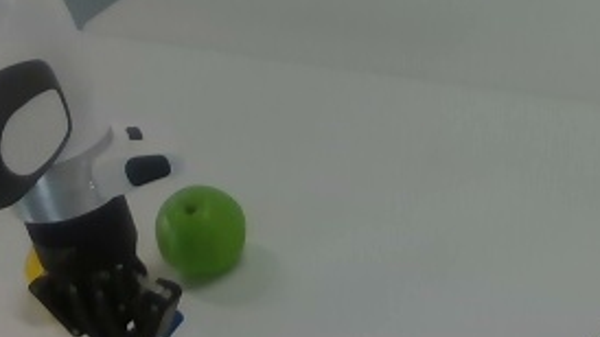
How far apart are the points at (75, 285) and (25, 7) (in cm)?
24.7
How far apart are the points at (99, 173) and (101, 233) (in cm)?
5.3
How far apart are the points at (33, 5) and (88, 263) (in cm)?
20.8
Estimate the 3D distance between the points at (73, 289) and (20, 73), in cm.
22.7
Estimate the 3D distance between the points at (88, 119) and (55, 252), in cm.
11.0
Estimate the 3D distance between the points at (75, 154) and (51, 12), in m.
0.105
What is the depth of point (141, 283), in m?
1.028
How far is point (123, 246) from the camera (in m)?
1.015
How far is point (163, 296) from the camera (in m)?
1.027
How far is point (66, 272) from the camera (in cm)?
100.1
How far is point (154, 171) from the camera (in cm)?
99.3
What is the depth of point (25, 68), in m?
0.885
